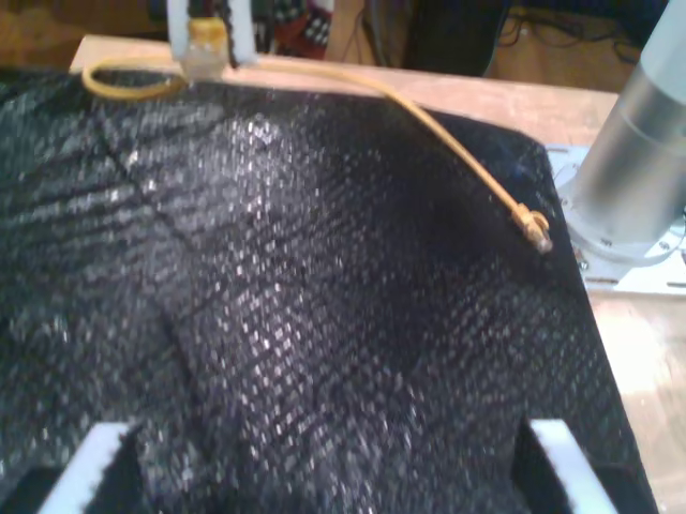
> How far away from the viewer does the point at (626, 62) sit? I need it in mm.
2055 mm
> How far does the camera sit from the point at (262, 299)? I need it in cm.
41 cm
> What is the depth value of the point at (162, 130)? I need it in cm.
49 cm
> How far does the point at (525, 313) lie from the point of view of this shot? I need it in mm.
439 mm
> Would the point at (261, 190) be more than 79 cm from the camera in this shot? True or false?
False
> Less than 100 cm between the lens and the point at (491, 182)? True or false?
True
